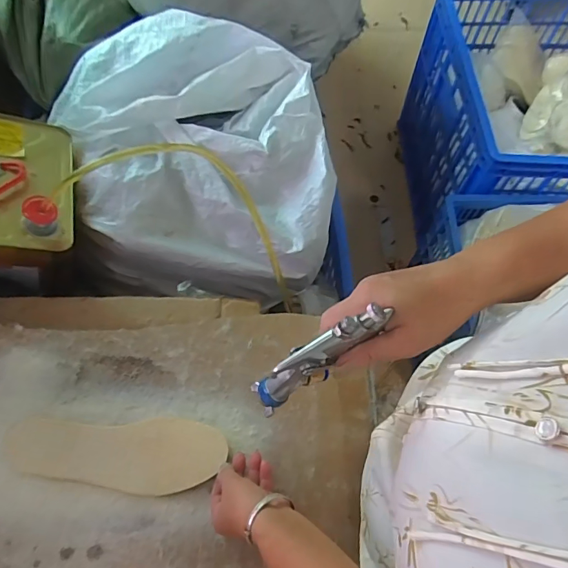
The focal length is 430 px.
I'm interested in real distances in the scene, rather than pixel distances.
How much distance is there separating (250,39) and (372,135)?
1.160 metres

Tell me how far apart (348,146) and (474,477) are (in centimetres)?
166.8

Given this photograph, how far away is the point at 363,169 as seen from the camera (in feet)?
5.667

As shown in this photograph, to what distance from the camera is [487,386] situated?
0.262 m

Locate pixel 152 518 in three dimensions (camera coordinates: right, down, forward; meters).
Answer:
(-0.159, 0.285, 0.470)

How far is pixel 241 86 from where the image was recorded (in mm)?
769

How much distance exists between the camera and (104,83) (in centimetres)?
76.1

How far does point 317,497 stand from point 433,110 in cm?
129.6

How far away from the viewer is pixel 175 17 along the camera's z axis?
797 millimetres

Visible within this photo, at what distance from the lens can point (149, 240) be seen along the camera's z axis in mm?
670

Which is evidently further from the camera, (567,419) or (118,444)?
(118,444)

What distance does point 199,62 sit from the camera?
2.600 ft

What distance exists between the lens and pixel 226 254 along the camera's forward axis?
0.713 metres

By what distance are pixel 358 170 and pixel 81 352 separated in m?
1.382

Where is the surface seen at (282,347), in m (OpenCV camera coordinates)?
(-0.003, 0.097, 0.605)

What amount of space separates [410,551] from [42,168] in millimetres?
724

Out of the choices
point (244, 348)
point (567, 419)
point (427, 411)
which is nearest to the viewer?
point (567, 419)

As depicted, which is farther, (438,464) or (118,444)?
(118,444)

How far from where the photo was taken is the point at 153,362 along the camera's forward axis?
0.568 meters

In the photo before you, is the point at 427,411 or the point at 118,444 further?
the point at 118,444

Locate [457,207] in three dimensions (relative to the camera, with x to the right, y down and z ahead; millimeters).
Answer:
(471, -193, 1223)

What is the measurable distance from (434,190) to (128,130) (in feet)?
3.456

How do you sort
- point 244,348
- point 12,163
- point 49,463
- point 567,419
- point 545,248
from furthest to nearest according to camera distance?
point 12,163 > point 244,348 > point 49,463 > point 545,248 > point 567,419
